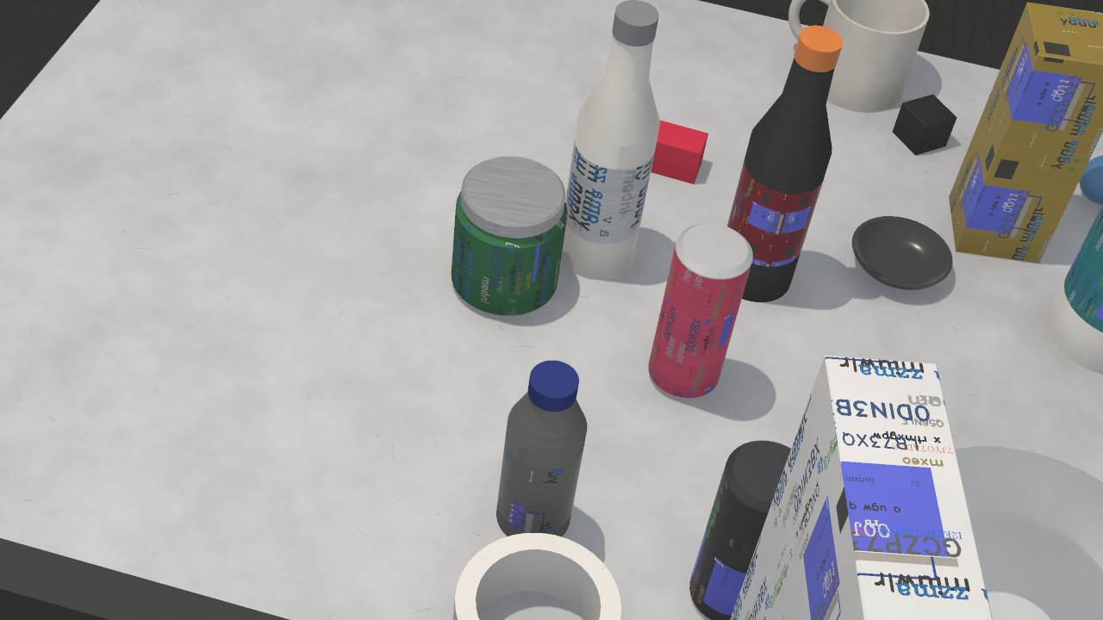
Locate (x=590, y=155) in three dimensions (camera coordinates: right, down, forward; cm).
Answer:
(2.8, -11.2, 105.4)

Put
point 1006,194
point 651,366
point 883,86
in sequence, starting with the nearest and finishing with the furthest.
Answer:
1. point 651,366
2. point 1006,194
3. point 883,86

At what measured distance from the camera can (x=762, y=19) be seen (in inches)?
55.20

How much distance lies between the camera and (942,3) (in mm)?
2794

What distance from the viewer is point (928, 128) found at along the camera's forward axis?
1.26 meters

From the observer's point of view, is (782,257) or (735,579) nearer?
(735,579)

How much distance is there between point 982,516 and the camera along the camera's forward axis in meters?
1.01

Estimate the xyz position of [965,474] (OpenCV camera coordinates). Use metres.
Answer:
(0.291, 0.116, 1.024)

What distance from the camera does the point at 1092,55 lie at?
1062 millimetres

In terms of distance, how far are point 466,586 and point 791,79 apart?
41.5cm

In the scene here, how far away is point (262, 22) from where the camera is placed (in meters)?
1.32

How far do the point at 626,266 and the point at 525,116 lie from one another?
0.20 meters

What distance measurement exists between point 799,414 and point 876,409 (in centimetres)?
39.5

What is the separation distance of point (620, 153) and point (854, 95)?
352mm

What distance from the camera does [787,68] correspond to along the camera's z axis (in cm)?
135.2

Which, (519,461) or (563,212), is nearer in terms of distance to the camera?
(519,461)

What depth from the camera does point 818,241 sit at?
119.4 cm
